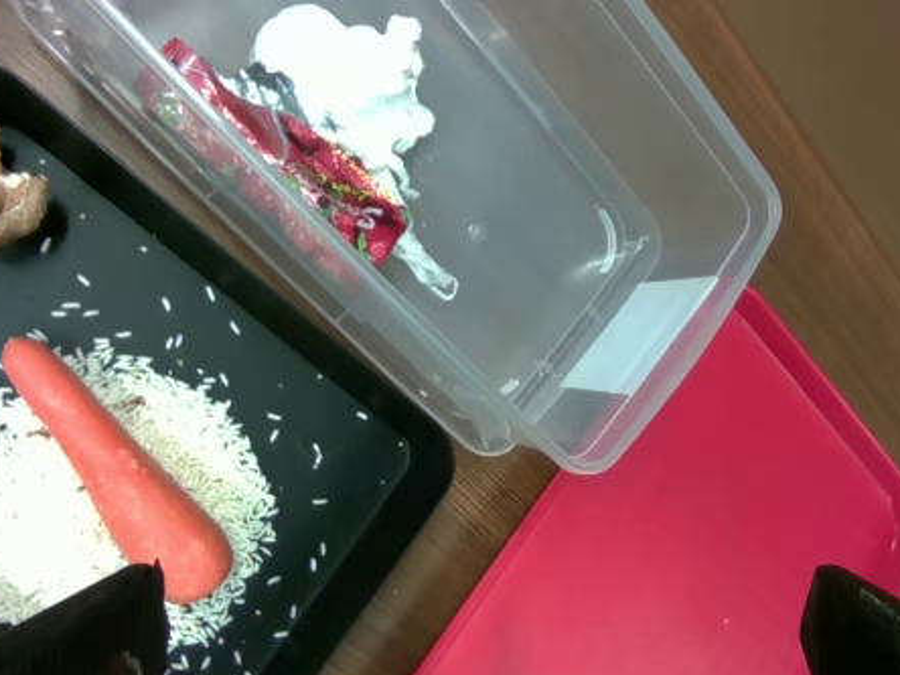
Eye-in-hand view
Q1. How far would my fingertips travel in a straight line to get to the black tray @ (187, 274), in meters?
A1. 0.267 metres

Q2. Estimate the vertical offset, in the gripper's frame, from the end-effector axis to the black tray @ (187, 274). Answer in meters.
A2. 0.024 metres down

